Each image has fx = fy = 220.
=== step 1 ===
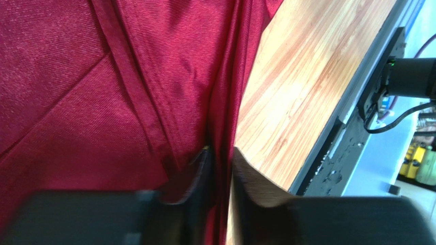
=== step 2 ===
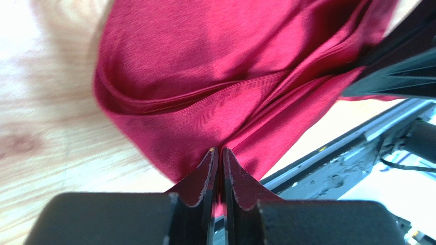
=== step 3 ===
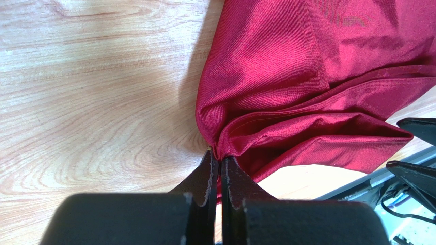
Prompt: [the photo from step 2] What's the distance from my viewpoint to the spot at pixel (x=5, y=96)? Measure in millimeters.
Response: roughly 88 mm

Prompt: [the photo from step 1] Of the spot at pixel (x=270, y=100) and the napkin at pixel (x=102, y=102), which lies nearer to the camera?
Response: the napkin at pixel (x=102, y=102)

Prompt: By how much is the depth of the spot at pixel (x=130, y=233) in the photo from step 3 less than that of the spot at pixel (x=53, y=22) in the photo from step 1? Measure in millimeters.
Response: 55 mm

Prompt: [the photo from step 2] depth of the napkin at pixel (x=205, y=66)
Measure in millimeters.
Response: roughly 129 mm

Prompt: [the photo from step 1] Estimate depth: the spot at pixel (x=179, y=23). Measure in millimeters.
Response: roughly 119 mm

